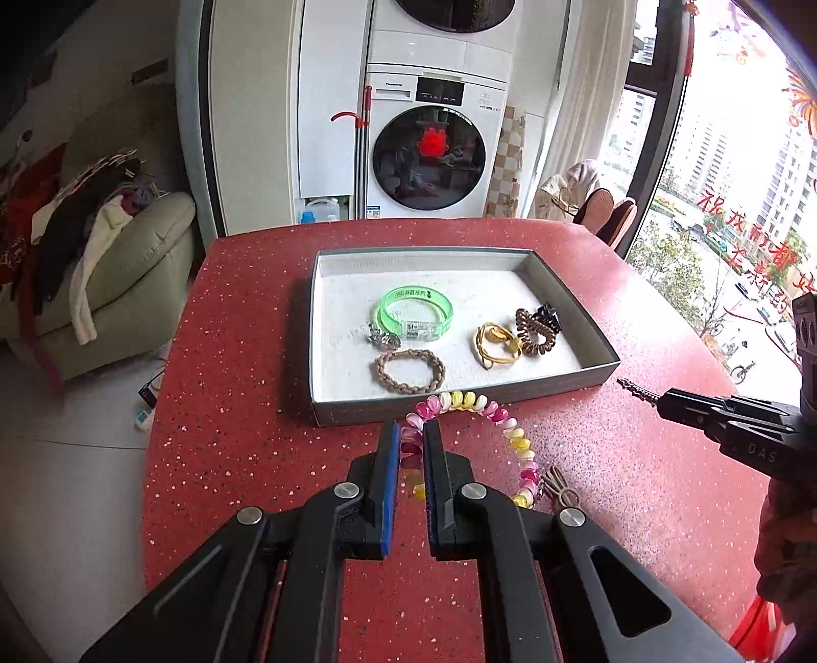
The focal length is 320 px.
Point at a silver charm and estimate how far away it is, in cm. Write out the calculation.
Location: (384, 339)
Edge pixels: (370, 332), (398, 348)
Size in pixels = √((398 − 370)² + (348 − 332)²) = 32 px
True size ≈ 3.2 cm
Depth = focal length × true size / size in pixels = 320 × 3.2 / 32 = 32.0 cm
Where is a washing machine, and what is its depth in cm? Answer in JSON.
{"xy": [435, 125], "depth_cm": 105.9}
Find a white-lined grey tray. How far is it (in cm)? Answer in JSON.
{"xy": [486, 284], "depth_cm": 39.0}
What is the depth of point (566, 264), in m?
0.47
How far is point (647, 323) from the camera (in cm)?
38.8
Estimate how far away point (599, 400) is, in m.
0.28
